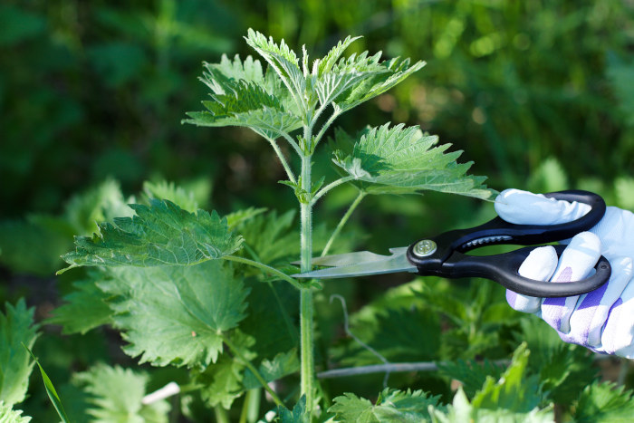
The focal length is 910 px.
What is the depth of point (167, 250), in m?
0.49
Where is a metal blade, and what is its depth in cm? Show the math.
Pixel: (367, 266)
Edge pixels: (292, 276), (408, 261)
Apparent size = sqrt((408 - 292)^2 + (276 - 261)^2) = 117 px
Physical size: about 7.2 cm
Depth = focal length * physical size / apparent size = 910 * 7.2 / 117 = 56.0 cm
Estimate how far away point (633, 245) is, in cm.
55.4
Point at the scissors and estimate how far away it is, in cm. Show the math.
Pixel: (479, 266)
Edge pixels: (294, 274), (601, 255)
Apparent size = sqrt((601 - 294)^2 + (274 - 255)^2) = 308 px
Physical size: about 18.7 cm
Depth = focal length * physical size / apparent size = 910 * 18.7 / 308 = 55.2 cm
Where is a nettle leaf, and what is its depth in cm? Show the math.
Pixel: (157, 239)
Edge pixels: (62, 257), (238, 235)
Apparent size = sqrt((238 - 62)^2 + (257 - 235)^2) = 177 px
Physical size: about 9.7 cm
Depth = focal length * physical size / apparent size = 910 * 9.7 / 177 = 49.9 cm
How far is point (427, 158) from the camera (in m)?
0.51
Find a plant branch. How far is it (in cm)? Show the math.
Pixel: (305, 291)
Edge pixels: (305, 128), (308, 413)
Apparent size = sqrt((308 - 305)^2 + (413 - 128)^2) = 285 px
Physical size: about 17.1 cm
Depth = focal length * physical size / apparent size = 910 * 17.1 / 285 = 54.6 cm
